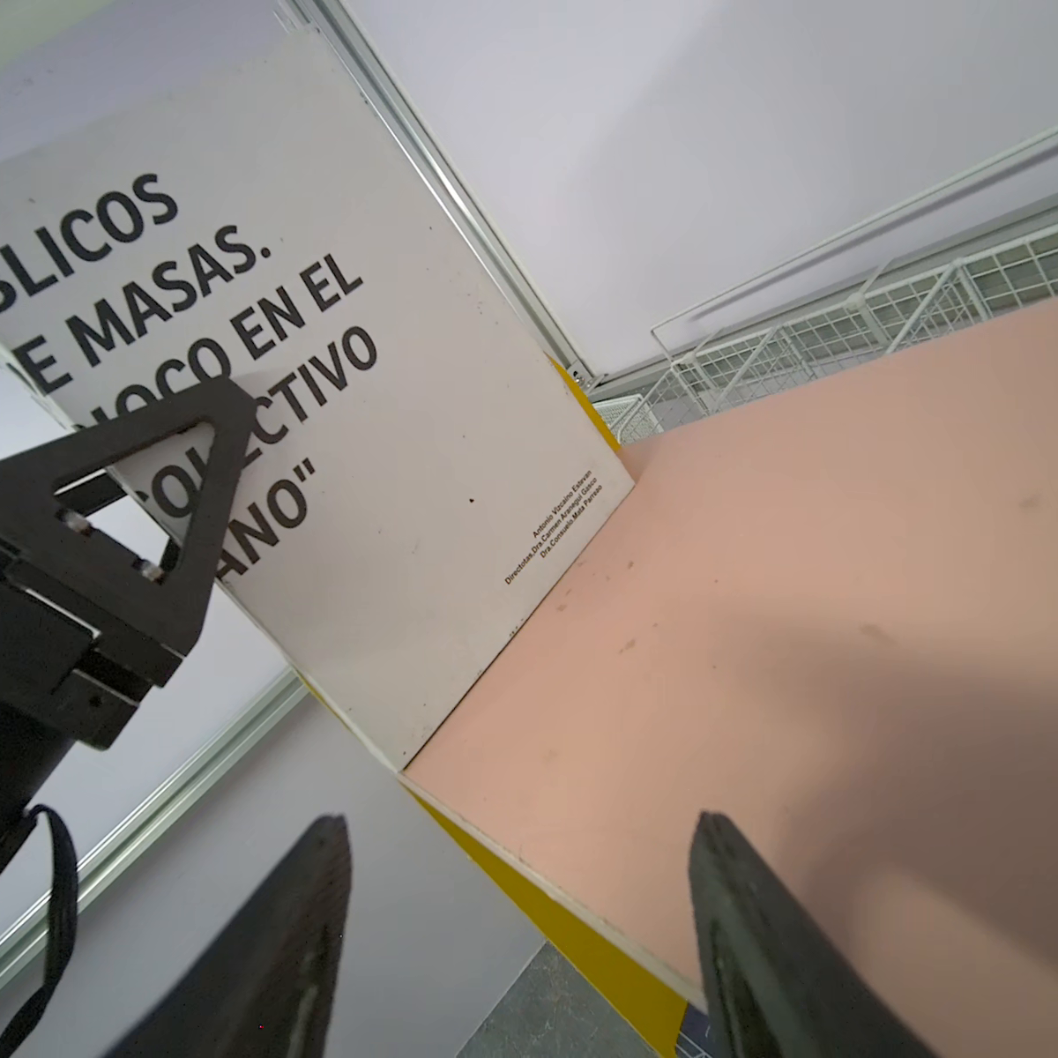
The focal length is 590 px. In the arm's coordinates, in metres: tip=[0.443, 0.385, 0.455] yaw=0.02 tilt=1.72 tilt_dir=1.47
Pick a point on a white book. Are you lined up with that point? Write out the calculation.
White book: pixel (231, 233)
Going straight down, the gripper lands at: (637, 992)
Offset right in the picture ≈ -0.012 m
Offset up in the picture ≈ 0.144 m
Picture right, in the arm's axes = (cos(yaw), sin(yaw)) = (cos(0.02), sin(0.02)) = (1.000, 0.020)
Picture up, in the arm's axes = (-sin(yaw), cos(yaw)) = (-0.020, 1.000)
Move = offset right × picture right + offset up × picture up = -0.012 × (1.000, 0.020) + 0.144 × (-0.020, 1.000) = (-0.015, 0.144) m
Goal = tip + move = (0.443, 0.385) + (-0.015, 0.144) = (0.428, 0.529) m
Distance to move = √((-0.015)² + 0.144²) = 0.145 m
Lined up (within 0.02 m)? 0.145 ≥ 0.02, so no
